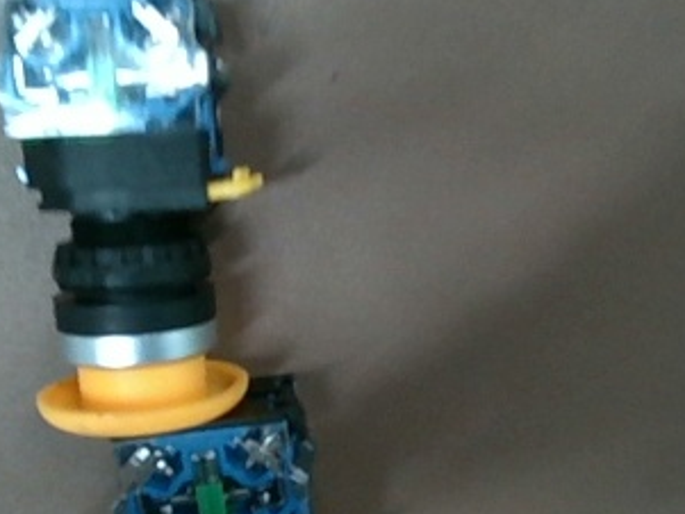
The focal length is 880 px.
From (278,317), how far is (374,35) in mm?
61

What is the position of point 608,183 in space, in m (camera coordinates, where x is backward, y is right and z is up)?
(-0.181, 0.055, 0.015)

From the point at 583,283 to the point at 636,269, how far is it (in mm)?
11

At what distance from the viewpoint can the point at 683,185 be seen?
0.18 metres

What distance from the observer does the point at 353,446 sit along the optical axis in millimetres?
192

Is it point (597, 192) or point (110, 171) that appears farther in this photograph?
point (597, 192)

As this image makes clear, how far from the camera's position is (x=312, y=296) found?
186mm

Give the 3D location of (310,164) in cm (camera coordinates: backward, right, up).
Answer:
(-18.0, -0.6, 1.9)

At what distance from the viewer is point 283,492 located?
0.532 feet

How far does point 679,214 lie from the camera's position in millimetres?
182

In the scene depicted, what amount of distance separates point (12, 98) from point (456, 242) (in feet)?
0.29

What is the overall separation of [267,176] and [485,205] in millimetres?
45

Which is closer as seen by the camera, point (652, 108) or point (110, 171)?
point (110, 171)

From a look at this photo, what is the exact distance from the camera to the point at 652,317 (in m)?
0.19

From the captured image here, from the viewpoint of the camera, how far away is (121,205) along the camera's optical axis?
0.15 m

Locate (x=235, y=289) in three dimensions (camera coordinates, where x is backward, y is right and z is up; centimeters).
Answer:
(-18.5, -2.2, -0.7)

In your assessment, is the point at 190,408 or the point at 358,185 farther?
the point at 358,185

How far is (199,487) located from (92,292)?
0.131 ft

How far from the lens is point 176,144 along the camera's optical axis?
151 millimetres

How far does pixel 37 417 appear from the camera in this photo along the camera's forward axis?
7.49 inches
